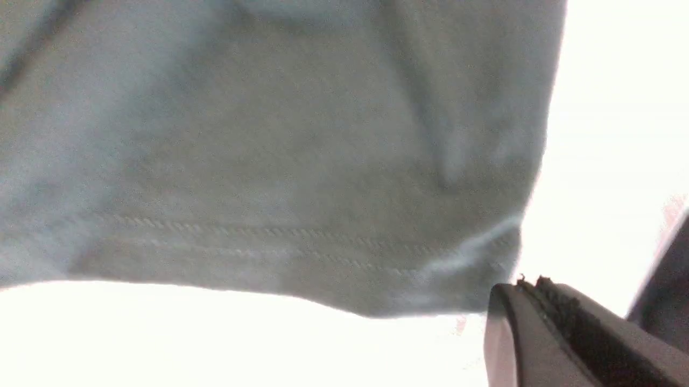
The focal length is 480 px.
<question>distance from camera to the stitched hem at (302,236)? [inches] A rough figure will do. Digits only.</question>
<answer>5</answer>
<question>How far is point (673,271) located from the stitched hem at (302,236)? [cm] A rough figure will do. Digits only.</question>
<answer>12</answer>
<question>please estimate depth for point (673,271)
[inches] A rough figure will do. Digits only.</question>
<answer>6</answer>
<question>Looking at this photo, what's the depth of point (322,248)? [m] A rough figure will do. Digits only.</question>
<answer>0.14</answer>
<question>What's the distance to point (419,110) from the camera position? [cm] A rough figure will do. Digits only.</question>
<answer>13</answer>
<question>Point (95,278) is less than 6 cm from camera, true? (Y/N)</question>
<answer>N</answer>
